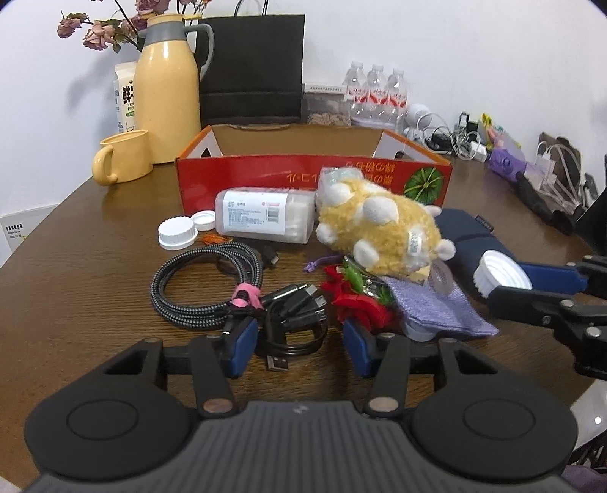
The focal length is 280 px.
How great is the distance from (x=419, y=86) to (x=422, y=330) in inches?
32.81

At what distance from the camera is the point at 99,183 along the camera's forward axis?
1.193ft

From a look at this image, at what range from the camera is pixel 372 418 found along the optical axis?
5.7 cm

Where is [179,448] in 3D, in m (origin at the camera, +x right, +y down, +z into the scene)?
(-0.024, 0.039, 0.043)

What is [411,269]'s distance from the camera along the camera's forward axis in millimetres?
165

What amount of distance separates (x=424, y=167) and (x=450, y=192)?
175 mm

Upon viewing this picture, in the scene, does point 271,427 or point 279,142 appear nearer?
point 271,427

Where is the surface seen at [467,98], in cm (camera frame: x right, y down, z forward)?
(55.7, -52.3, 73.0)

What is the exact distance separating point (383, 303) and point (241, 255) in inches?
4.62

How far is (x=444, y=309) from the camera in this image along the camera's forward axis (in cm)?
16.6

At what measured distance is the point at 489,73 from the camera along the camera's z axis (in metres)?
0.68

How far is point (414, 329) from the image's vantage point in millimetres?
156

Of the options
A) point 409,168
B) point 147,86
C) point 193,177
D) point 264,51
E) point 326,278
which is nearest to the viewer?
point 326,278

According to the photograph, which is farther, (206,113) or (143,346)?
(206,113)

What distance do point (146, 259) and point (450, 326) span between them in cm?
25.7

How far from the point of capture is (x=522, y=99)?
730 millimetres

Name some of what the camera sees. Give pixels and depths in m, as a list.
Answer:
- milk carton (124, 95): 0.454 m
- black paper bag (252, 68): 0.545 m
- yellow thermos jug (167, 91): 0.419 m
- yellow mug (121, 161): 0.391 m
- red cardboard box (311, 182): 0.296 m

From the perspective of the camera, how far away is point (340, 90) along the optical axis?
562mm
